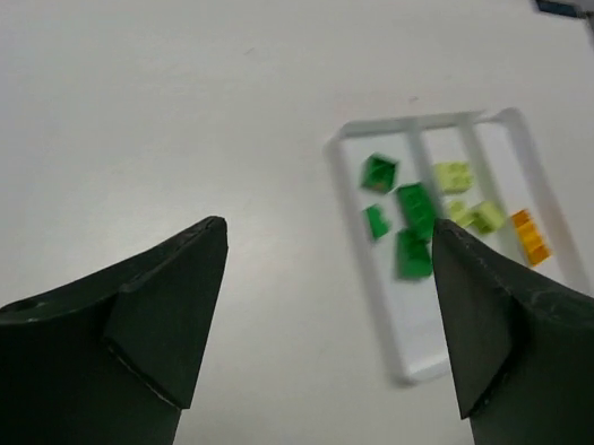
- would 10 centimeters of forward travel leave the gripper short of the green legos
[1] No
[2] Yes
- [2]
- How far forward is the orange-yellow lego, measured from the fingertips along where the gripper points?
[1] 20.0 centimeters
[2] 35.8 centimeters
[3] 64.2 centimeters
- [1]
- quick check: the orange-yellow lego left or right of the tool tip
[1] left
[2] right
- [2]
